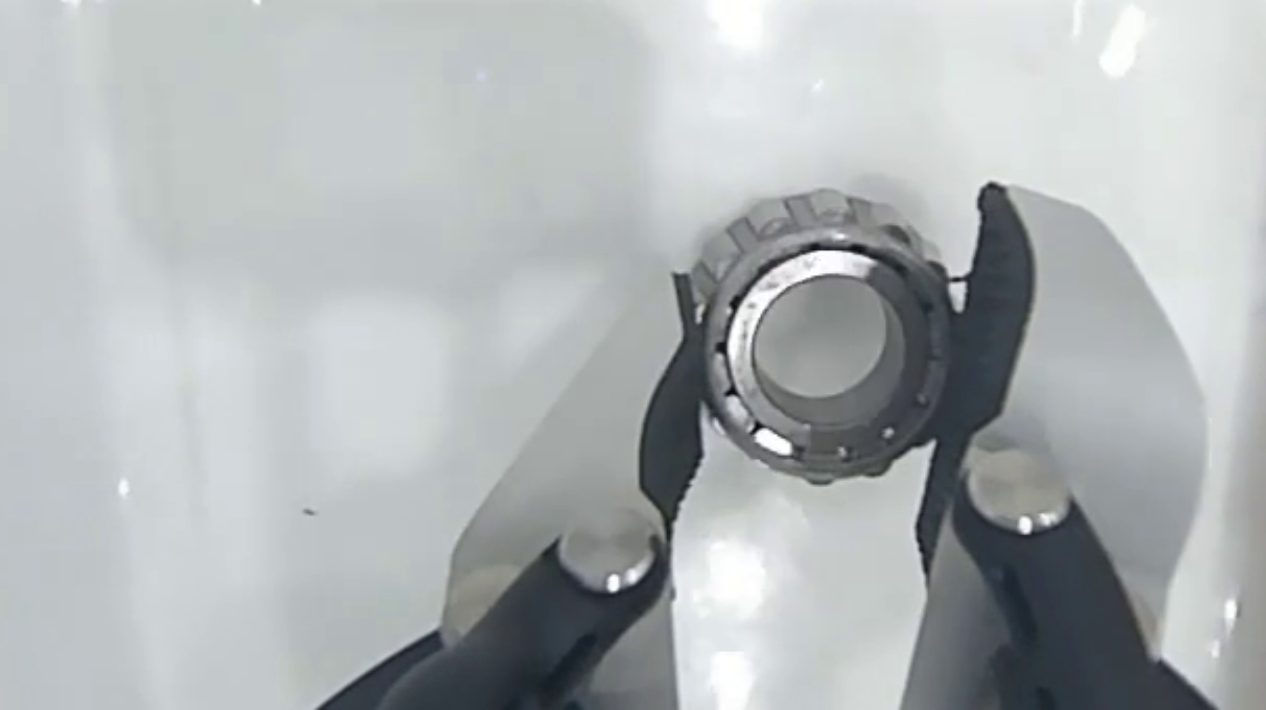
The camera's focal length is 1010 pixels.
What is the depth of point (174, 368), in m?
0.136
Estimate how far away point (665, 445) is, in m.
0.106
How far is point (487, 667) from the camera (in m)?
0.076
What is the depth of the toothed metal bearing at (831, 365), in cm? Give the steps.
True span ≈ 3.6 cm
Opposite edges: (806, 193), (847, 476)
Span in the image = sqrt((847 - 806)^2 + (476 - 193)^2) = 286 px
Depth = focal length * true span / span in the image = 1010 * 3.6 / 286 = 12.7 cm
